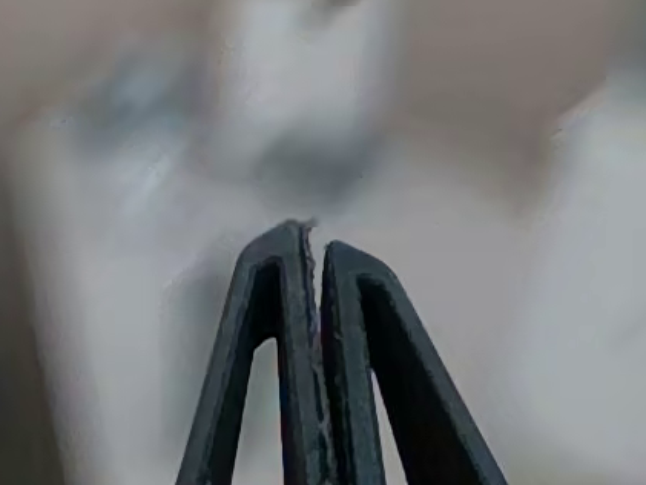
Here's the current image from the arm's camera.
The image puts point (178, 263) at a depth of ninety-three centimetres.
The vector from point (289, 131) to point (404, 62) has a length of thirty-seven centimetres.
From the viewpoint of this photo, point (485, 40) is one hundred sixty centimetres away.
